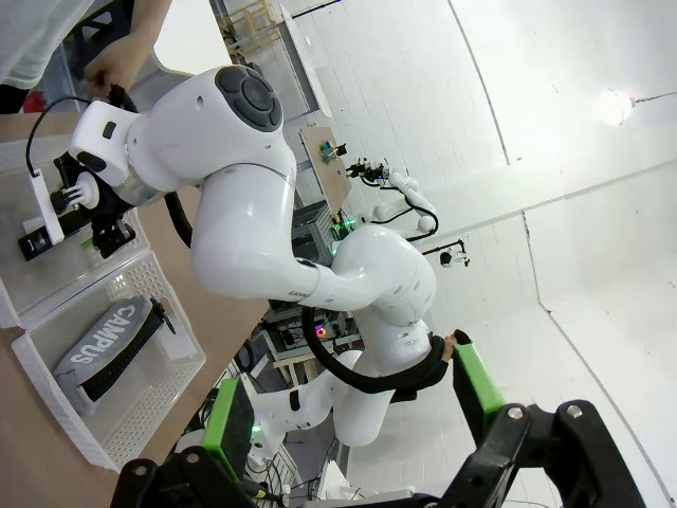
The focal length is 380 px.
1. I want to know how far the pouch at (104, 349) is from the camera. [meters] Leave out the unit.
0.44
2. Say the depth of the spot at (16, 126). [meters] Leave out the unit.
0.41
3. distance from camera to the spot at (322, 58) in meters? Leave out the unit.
3.58
